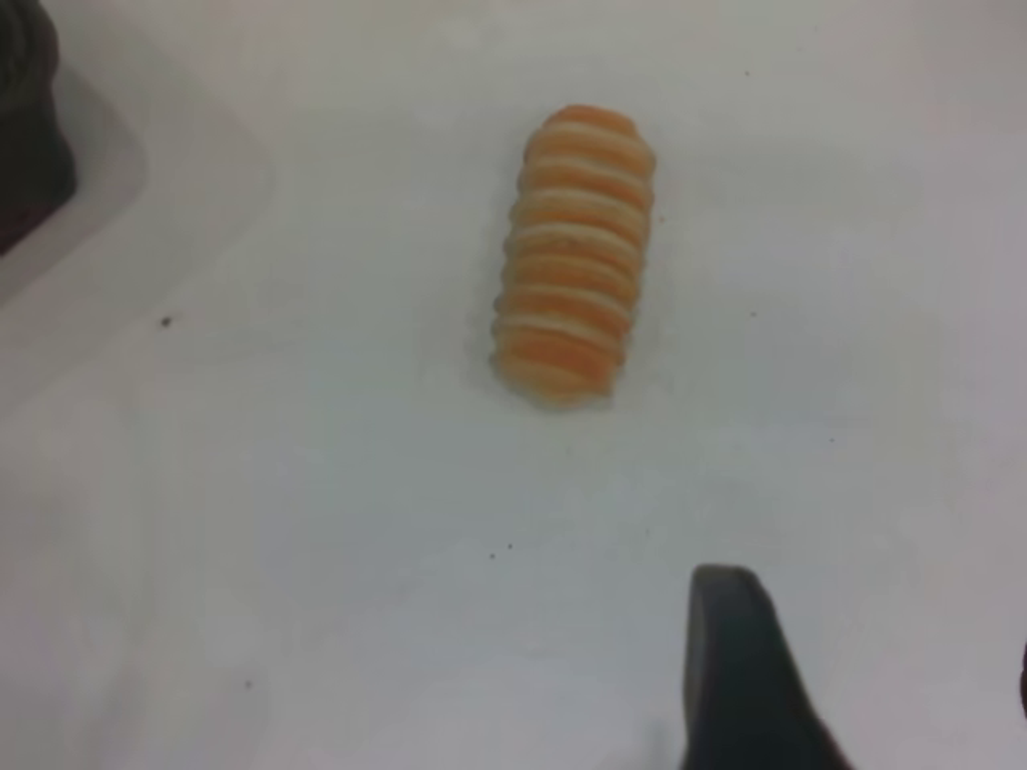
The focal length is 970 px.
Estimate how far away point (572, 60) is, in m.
0.51
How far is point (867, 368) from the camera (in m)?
0.44
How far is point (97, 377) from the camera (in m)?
0.46
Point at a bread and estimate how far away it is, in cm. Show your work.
Position in the image: (573, 254)
Endpoints: (549, 404), (599, 108)
Size in pixels = sqrt((599 - 549)**2 + (404 - 108)**2) = 300 px
True size ~ 14.3 cm
Distance from the camera = focal length * true size / size in pixels = 970 * 14.3 / 300 = 46.2 cm
